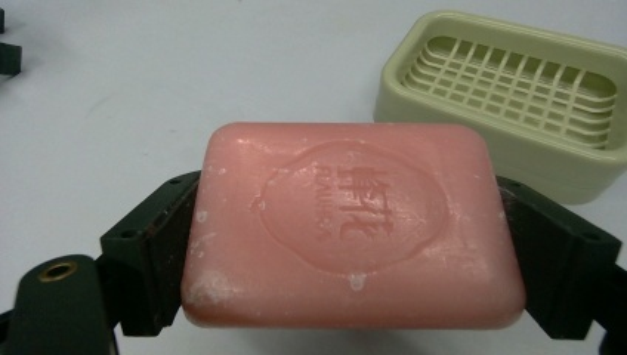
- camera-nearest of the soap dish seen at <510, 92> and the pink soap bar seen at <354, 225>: the pink soap bar
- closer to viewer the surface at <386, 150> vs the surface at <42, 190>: the surface at <386, 150>
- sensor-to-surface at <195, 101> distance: 22.3 centimetres
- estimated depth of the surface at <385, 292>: 6.4 centimetres
